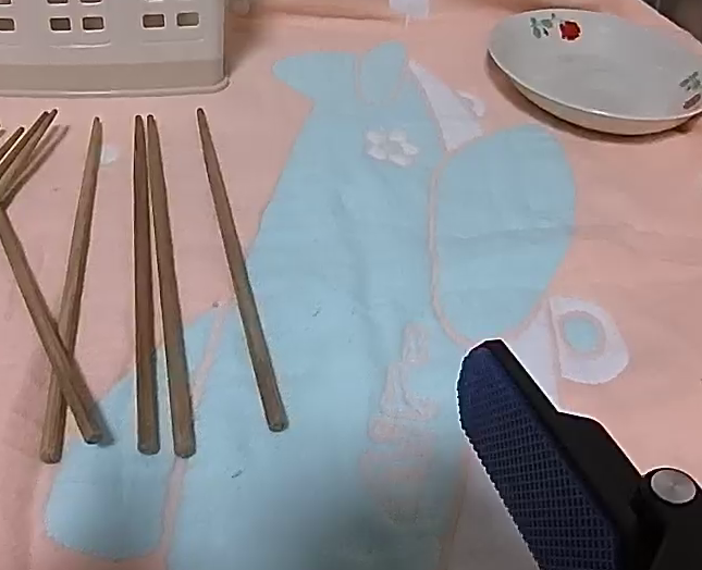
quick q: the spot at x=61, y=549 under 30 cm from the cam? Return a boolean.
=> true
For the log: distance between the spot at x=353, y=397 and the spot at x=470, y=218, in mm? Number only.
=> 138
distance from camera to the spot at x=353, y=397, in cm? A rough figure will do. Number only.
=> 27
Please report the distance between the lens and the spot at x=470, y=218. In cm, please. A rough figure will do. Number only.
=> 36
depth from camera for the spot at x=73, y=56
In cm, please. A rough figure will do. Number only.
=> 39
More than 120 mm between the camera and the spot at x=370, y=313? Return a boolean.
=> true
